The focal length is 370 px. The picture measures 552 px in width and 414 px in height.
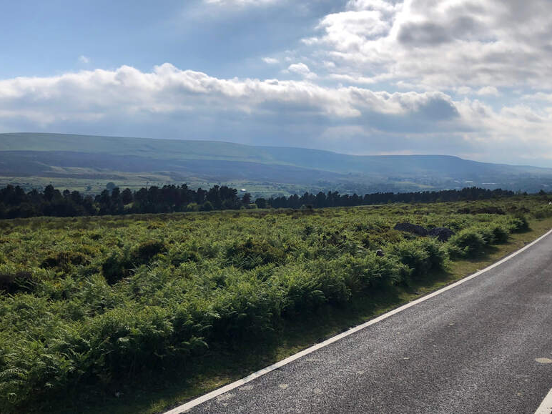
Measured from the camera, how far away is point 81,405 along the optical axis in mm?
5855

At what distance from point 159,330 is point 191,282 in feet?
12.0

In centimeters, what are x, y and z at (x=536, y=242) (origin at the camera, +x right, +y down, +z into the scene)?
(1574, 218, 2251)

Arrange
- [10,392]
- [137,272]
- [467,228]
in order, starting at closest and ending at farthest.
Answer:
[10,392] < [137,272] < [467,228]

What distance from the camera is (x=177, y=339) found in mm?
7463

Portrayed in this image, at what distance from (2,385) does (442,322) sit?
895 centimetres

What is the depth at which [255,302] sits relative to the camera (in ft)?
28.5

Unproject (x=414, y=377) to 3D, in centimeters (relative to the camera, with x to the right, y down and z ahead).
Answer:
(241, 298, 650)

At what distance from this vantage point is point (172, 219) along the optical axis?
4429 centimetres

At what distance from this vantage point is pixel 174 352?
6990 millimetres

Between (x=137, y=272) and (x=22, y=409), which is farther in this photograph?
(x=137, y=272)

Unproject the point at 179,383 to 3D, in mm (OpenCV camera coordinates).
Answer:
(-1691, 3090, 6547)

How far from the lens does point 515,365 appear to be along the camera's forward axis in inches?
275

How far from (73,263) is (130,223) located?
20.9m

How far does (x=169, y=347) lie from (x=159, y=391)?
831 millimetres

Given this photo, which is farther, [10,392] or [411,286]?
[411,286]

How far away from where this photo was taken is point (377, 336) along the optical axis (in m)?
8.47

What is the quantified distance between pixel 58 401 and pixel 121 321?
161 cm

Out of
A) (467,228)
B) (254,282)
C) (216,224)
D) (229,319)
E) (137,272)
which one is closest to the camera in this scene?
(229,319)

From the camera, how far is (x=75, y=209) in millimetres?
72731

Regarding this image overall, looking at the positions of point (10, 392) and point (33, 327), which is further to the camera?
point (33, 327)

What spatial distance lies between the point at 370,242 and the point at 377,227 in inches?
297

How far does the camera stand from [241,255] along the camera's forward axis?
1511cm
